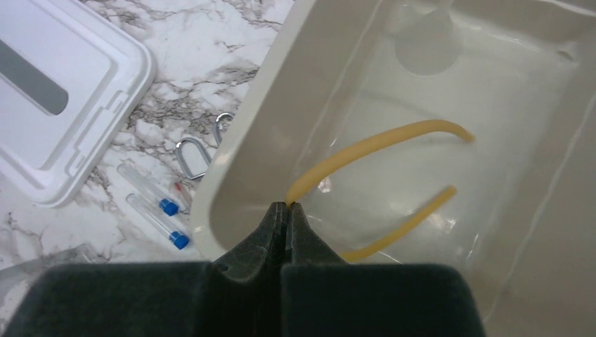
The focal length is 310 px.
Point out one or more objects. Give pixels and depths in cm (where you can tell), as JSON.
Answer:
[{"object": "beige tub", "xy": [240, 126], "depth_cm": 15.9}, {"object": "amber rubber tube", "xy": [380, 144]}]

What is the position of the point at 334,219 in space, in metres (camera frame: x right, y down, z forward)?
(0.032, 0.046, 0.285)

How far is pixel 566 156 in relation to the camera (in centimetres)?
22.2

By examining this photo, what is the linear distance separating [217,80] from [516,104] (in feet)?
0.950

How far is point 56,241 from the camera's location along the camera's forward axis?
33.8 centimetres

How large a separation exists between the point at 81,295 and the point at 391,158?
27.4cm

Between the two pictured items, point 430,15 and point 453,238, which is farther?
point 430,15

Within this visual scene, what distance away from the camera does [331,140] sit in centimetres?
29.1

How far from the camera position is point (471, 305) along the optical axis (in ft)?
0.103

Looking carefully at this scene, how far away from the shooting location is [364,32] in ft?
0.855

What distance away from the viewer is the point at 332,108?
0.268m

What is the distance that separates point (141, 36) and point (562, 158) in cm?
42.5

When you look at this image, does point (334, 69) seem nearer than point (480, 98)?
Yes

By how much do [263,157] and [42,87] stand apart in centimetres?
33.2

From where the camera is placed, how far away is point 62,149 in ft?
1.090

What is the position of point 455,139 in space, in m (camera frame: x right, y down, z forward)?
(0.140, -0.028, 0.274)

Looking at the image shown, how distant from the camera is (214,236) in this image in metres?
0.155

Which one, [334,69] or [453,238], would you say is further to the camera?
[453,238]
